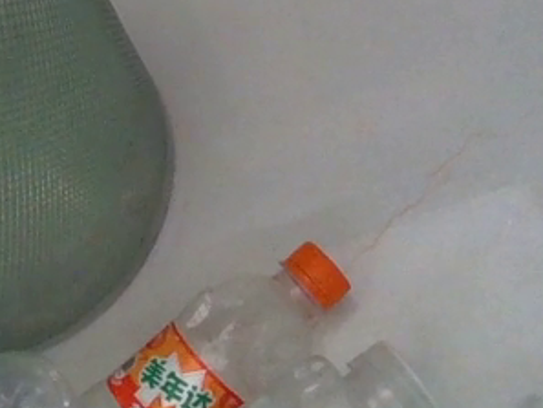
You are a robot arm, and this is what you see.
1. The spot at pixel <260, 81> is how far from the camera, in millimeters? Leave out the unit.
408
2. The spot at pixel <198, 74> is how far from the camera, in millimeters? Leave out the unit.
416
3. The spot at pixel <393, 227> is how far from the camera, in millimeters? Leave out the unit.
372
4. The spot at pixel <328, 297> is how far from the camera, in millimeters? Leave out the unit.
335
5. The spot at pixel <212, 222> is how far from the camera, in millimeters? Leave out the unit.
388
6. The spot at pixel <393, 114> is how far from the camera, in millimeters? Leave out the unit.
390
